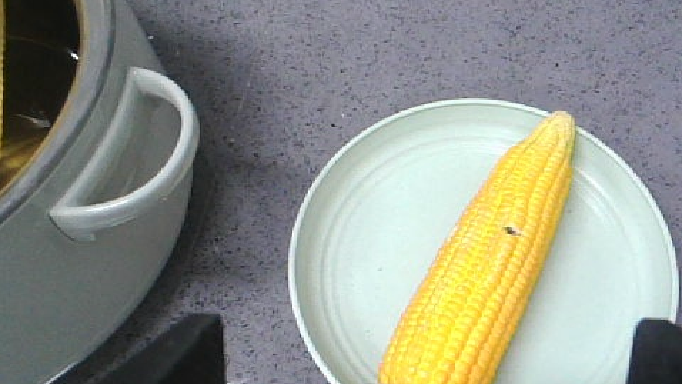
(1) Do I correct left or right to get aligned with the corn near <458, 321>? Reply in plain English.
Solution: Right, I think.
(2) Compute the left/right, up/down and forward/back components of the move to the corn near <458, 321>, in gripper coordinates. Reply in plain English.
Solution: Measured from the fingertips in the gripper's own frame, the corn near <458, 321> lies 1.4 cm to the right, 9.7 cm down and 17.3 cm forward.
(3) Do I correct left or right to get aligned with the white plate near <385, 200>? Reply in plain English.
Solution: Left, I think.
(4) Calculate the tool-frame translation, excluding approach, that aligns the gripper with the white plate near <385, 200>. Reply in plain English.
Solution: Shift 2.3 cm to the left and 7.5 cm down.
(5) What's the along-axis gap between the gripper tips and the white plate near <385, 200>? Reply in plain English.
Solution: Close to 26.4 cm.
